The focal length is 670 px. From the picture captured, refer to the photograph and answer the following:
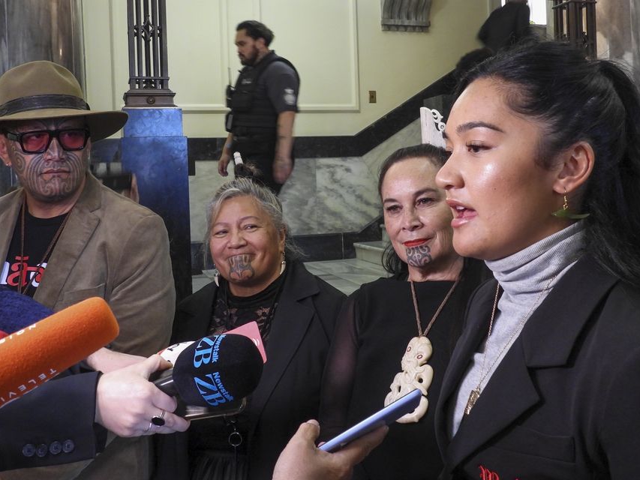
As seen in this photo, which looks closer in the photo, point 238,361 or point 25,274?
point 238,361

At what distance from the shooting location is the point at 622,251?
1.30 meters

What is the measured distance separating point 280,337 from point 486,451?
142 cm

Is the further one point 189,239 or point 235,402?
point 189,239

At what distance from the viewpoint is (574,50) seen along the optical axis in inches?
56.4

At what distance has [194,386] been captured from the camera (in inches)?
46.7

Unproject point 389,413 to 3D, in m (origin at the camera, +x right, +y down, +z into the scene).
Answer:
(0.12, 0.31, 1.18)

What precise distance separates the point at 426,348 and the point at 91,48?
7.57 m

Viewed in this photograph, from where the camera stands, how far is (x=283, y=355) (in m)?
2.58

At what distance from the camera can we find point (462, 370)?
4.99 ft

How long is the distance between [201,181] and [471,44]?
15.3 ft

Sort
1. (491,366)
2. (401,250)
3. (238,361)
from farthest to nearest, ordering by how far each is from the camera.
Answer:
1. (401,250)
2. (491,366)
3. (238,361)

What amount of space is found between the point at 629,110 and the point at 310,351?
155cm

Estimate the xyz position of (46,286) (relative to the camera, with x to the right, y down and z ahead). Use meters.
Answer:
(-0.98, 0.17, 2.44)

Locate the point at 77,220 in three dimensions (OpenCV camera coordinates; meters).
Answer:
(-0.92, -0.08, 2.59)

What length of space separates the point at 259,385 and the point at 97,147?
2.42 meters

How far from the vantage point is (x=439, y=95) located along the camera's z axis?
369 inches

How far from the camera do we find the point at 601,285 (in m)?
1.25

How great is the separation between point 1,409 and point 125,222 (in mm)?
1461

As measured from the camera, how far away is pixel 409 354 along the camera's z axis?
2090 mm

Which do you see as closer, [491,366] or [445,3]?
[491,366]

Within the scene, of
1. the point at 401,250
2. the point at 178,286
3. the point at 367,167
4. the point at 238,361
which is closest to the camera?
the point at 238,361

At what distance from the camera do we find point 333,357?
7.43 ft
